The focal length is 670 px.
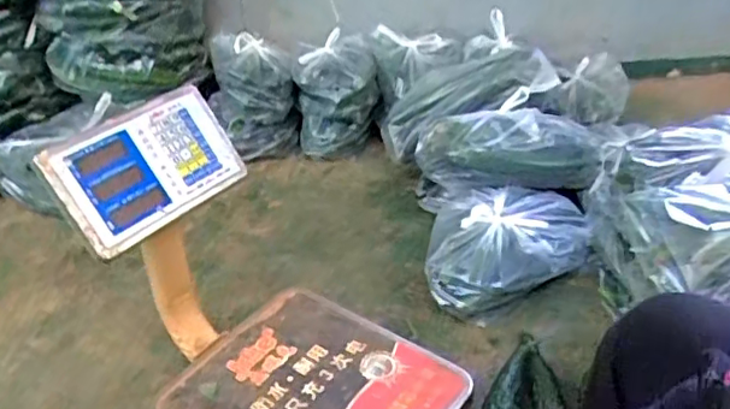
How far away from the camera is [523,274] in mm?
1071

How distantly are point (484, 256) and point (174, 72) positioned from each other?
817mm

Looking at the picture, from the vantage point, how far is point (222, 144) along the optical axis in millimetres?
915

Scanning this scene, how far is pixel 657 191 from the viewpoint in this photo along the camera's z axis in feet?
2.816

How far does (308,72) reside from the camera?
1401 mm

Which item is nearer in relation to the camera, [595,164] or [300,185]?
[595,164]

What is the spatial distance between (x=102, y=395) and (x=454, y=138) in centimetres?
71.7

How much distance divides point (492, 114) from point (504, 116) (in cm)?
2.7

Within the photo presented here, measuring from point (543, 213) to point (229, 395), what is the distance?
61.0cm

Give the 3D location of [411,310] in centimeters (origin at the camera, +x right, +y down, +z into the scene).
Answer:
(7.7, 17.6, 111.3)

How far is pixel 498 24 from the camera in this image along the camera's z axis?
149.4 centimetres

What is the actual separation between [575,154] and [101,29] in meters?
0.983

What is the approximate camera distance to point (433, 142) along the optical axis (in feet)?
3.892

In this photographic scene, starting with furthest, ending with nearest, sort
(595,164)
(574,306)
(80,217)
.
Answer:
(595,164) → (574,306) → (80,217)

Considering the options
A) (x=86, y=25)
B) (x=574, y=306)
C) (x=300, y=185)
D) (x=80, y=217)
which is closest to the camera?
(x=80, y=217)

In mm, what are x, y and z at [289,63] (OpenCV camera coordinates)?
(-154, -290, 1382)

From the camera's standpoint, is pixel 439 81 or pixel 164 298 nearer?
pixel 164 298

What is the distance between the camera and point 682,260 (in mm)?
815

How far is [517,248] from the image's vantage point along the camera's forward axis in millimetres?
1067

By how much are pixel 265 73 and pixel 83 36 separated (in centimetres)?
39.6

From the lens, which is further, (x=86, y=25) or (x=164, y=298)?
(x=86, y=25)

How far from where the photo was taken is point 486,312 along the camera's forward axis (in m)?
1.071

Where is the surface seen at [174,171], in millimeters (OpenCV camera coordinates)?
(-244, -42, 859)
